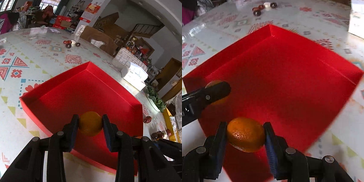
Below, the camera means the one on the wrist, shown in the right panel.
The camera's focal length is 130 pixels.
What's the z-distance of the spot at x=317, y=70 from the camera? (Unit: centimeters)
22.2 cm
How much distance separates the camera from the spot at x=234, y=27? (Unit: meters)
0.374 m
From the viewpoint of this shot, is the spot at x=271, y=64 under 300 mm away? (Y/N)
Y
